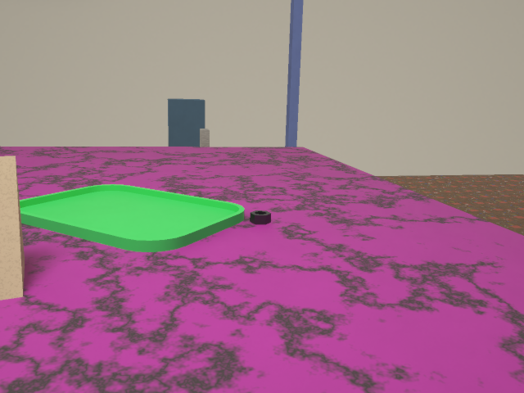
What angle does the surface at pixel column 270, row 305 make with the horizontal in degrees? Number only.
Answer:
0
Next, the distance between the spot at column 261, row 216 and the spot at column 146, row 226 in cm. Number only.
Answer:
11.5
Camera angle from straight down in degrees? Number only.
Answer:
77
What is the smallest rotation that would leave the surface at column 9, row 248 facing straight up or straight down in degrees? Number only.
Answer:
49
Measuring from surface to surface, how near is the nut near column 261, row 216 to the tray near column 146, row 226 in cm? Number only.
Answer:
0.8
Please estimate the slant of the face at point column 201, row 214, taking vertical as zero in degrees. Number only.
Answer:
90
